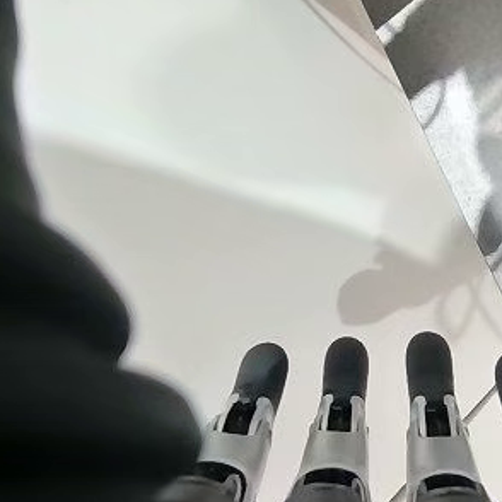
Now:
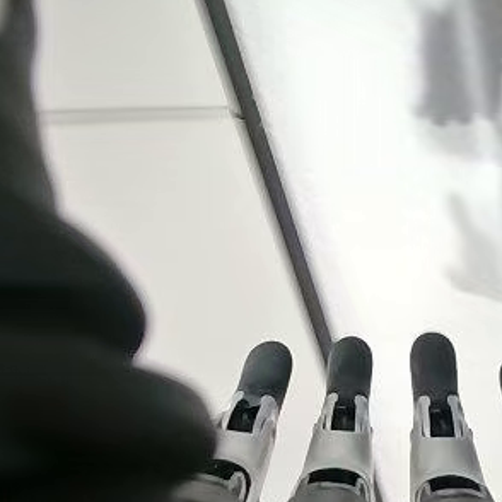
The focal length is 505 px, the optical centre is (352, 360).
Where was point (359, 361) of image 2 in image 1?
on the gripper
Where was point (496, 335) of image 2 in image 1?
out of view
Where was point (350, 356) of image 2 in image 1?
on the gripper
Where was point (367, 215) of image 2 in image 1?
out of view
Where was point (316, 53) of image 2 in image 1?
out of view
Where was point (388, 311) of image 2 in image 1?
out of view
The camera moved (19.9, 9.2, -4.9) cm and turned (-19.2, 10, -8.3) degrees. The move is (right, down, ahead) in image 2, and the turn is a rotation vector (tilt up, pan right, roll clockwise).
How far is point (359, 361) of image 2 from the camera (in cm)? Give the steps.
Same point in image 1: it moves with the camera, so can't triangulate
Depth ≈ 12.9 cm
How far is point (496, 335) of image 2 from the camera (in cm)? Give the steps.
Same point in image 1: out of view, so can't triangulate
Depth ≈ 58.9 cm
